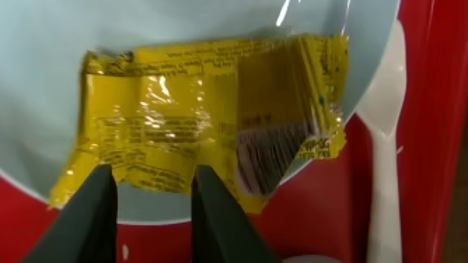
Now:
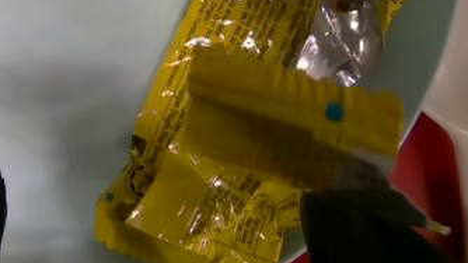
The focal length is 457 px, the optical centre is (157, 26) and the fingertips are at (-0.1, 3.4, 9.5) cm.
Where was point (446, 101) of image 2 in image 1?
[372, 108]
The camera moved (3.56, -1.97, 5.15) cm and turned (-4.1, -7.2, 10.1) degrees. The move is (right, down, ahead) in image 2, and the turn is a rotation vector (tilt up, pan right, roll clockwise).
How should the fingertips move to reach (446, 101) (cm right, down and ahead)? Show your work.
Match in image 1: (372, 108)
Lens distortion: small
Corrected for the turn = (372, 108) rotated by (4.1, 7.2, -10.1) degrees = (454, 33)
Shift in y = 33 - 101 = -68 px
Pixels from centre = 33 - 26 = 7 px
Depth = (focal length · move down - pixels from centre · move ahead) / shift = (457 · (-1.97) - 7 · 5.15) / (-68) = (-900.29 - 36.05) / (-68) = -936.34 / (-68) = 13.8 cm
Right of the camera = (x - centre x) · depth / focal length = (446 - 157) · 13.8 / 457 = 8.7 cm
Down from the camera = (y - centre y) · depth / focal length = (101 - 26) · 13.8 / 457 = 2.3 cm
Offset = (right, down, depth) - fingertips = (8.7, 2.3, 13.8) - (-0.1, 3.4, 9.5) = (8.8, -1.1, 4.3) cm
Between the fingers? no
